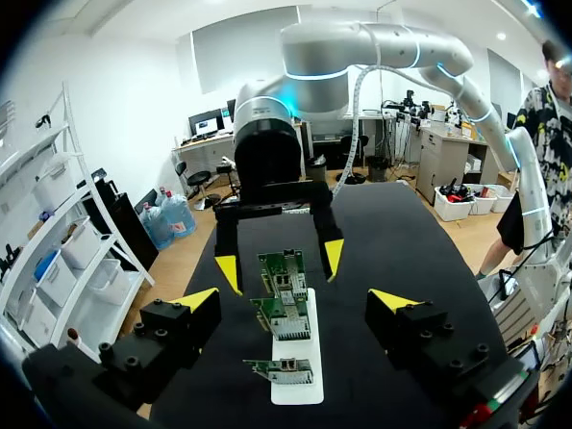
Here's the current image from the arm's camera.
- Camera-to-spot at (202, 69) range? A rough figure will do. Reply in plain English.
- Maybe 8 feet.
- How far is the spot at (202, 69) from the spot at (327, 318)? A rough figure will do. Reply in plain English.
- About 11 feet apart.
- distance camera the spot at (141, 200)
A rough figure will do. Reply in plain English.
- Close to 6 feet.
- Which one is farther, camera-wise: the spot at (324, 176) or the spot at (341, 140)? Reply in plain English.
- The spot at (324, 176) is deeper.
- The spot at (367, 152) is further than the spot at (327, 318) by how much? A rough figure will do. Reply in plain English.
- Around 8 feet, I think.
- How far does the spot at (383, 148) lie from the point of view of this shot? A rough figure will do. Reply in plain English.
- Around 8 feet.
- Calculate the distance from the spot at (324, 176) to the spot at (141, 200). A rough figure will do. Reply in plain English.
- Best guess: 7 feet.
